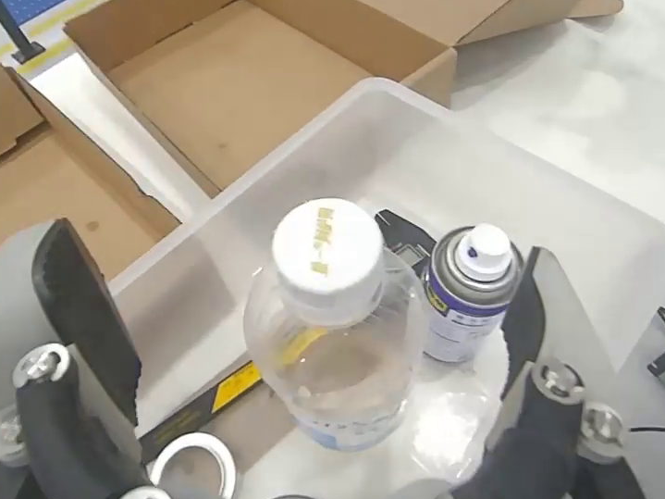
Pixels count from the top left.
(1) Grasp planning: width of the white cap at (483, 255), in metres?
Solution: 0.023 m.
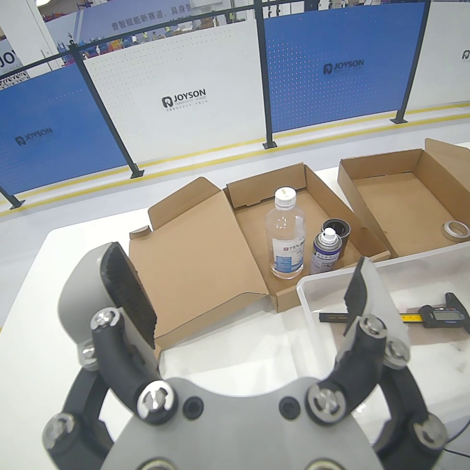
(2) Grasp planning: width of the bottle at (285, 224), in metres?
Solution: 0.060 m.
